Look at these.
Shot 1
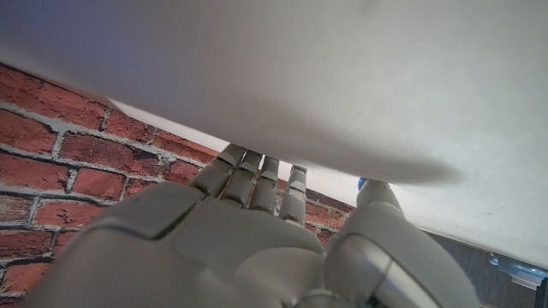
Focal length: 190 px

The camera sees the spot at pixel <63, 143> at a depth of 417 millimeters.
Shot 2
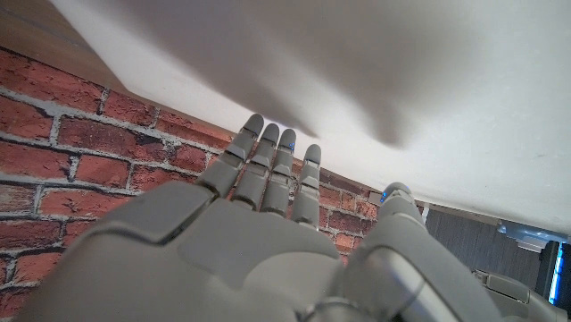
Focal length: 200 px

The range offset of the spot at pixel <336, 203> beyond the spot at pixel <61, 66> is 403 millimeters.
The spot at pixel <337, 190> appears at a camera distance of 763 millimeters.
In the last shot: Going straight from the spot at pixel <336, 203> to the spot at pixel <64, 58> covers 735 millimeters.
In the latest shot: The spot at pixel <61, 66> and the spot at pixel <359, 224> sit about 923 millimeters from each other.
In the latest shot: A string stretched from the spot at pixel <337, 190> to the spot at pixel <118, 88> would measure 677 millimeters.
